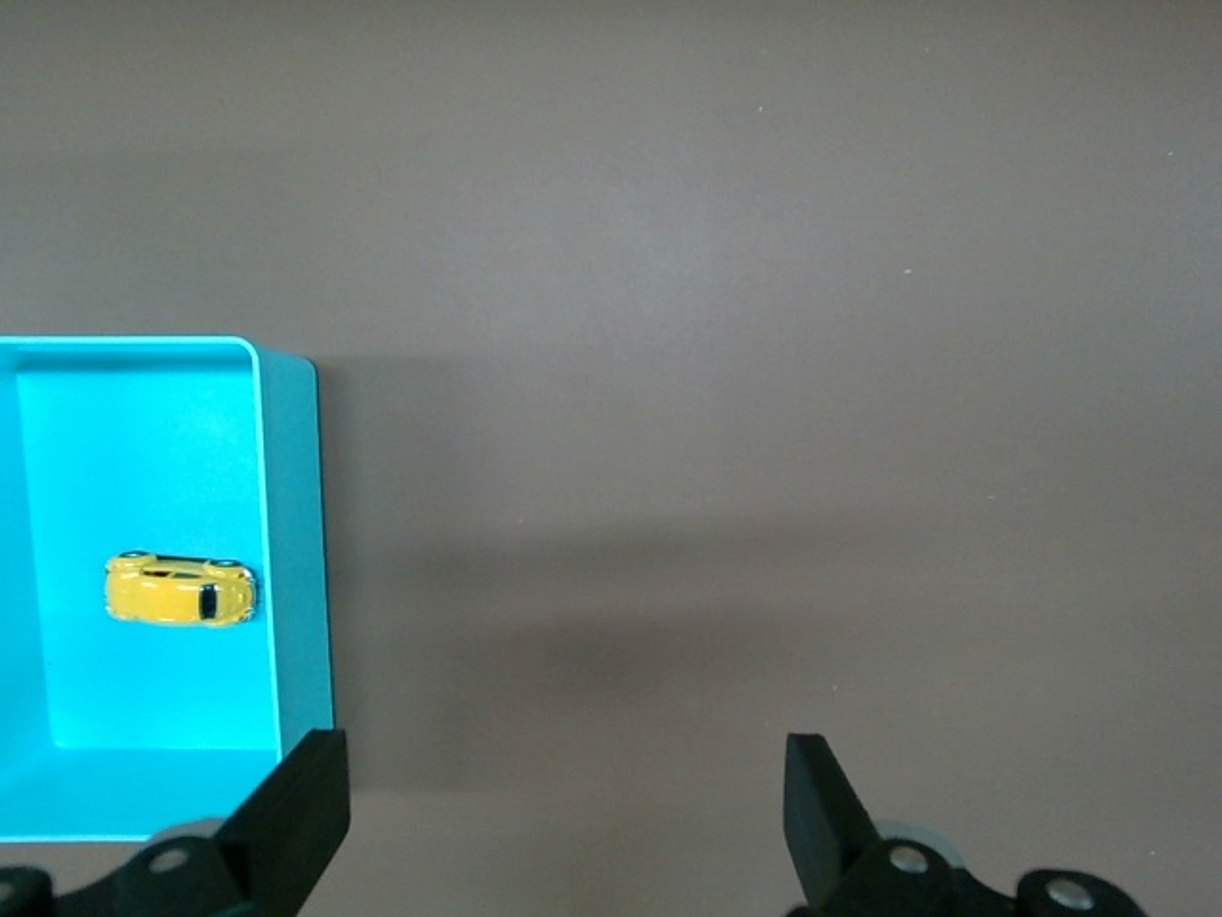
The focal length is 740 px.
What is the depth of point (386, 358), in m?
0.534
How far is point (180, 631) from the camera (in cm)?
56.2
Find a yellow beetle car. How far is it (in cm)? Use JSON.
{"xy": [159, 591], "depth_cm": 52.1}
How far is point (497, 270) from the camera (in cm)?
52.4
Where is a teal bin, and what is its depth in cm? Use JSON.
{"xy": [142, 444], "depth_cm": 54.3}
